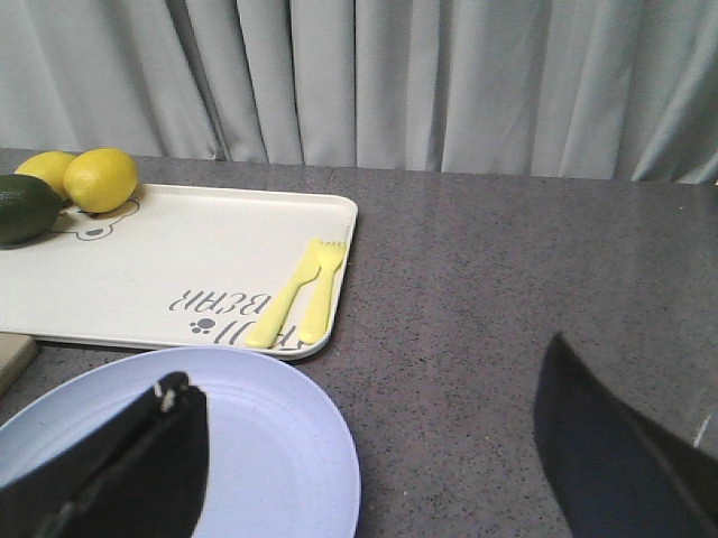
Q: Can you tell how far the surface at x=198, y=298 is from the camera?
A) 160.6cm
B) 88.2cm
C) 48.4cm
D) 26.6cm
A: C
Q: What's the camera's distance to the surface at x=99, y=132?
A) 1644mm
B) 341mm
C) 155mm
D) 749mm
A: D
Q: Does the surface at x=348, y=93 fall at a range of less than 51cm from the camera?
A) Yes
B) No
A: B
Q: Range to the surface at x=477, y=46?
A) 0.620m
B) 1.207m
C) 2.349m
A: A
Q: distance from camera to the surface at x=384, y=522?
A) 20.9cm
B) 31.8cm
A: B
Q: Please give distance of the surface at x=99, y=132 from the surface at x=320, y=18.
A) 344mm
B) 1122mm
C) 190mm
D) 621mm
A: A
